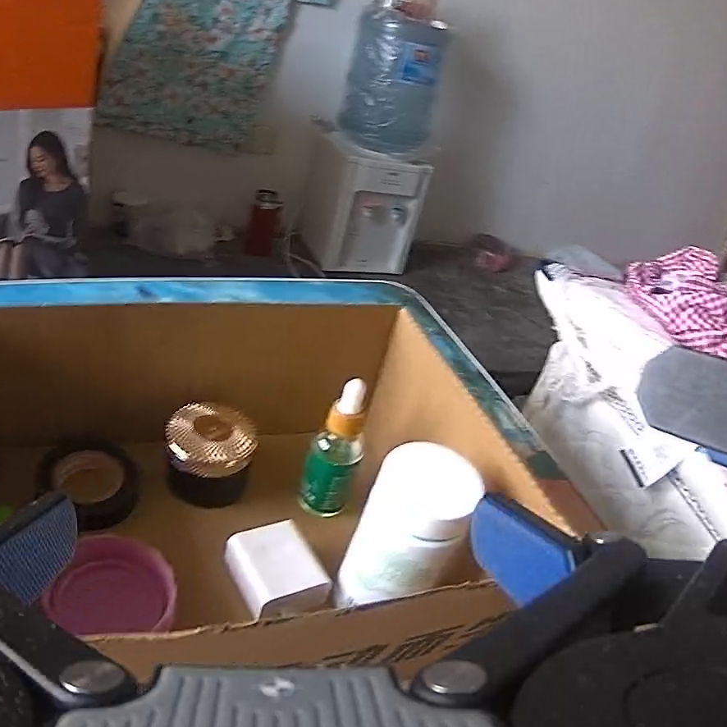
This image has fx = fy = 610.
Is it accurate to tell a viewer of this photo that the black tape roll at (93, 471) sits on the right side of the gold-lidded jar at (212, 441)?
No.
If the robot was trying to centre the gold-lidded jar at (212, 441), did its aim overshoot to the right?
Yes.
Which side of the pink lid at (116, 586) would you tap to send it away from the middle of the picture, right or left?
Right.
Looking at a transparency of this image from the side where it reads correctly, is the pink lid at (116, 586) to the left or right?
Left.
